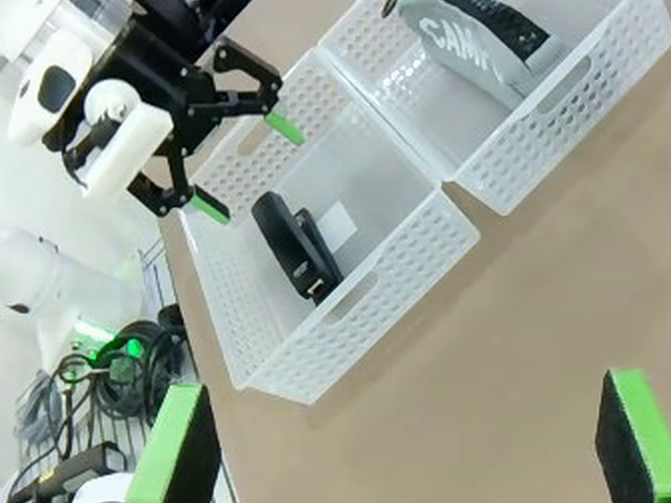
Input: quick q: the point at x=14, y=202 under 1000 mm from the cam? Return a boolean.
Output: false
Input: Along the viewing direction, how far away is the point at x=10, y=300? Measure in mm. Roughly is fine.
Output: approximately 1006 mm
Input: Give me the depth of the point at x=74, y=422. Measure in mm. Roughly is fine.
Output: approximately 1063 mm
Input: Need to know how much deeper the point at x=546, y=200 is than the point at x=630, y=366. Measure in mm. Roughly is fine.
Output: approximately 103 mm
